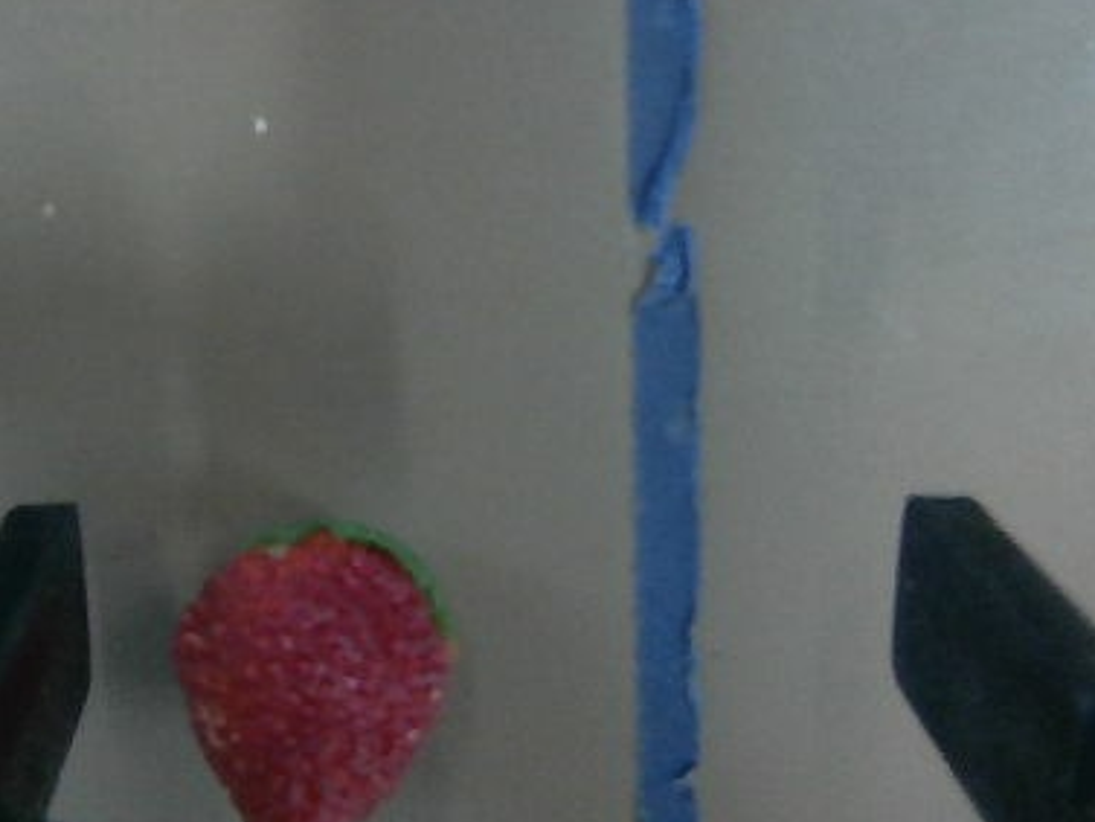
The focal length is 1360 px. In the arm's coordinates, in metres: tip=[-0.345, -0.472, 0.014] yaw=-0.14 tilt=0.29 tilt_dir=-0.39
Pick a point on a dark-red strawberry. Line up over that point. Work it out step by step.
Dark-red strawberry: pixel (312, 652)
Going straight down, the gripper lands at: (448, 485)
Gap right in the picture ≈ -0.022 m
Gap up in the picture ≈ -0.009 m
Picture right, in the arm's axes = (cos(yaw), sin(yaw)) = (cos(-0.14), sin(-0.14)) = (0.990, -0.140)
Picture up, in the arm's axes = (-sin(yaw), cos(yaw)) = (0.140, 0.990)
Move = gap right · picture right + gap up · picture up = -0.022 · (0.990, -0.140) + (-0.009) · (0.140, 0.990) = (-0.023, -0.006) m
Target = tip + move = (-0.345, -0.472) + (-0.023, -0.006) = (-0.368, -0.478) m
Distance to move = √((-0.023)² + (-0.006)²) = 0.024 m
Lined up to begin with (within 0.02 m)? 0.024 ≥ 0.02, so no
